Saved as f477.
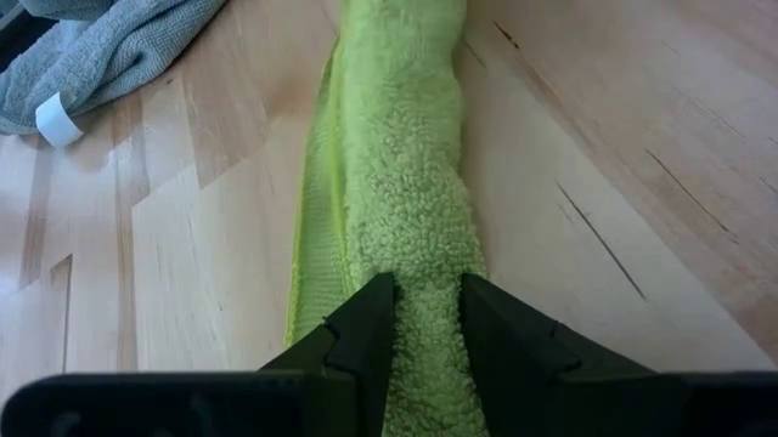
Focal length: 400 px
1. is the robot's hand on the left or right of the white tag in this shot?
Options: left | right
right
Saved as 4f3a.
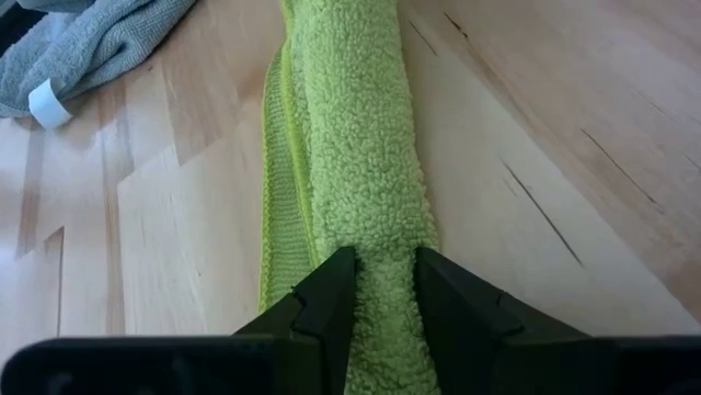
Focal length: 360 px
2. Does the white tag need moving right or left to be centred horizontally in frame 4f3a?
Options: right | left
right
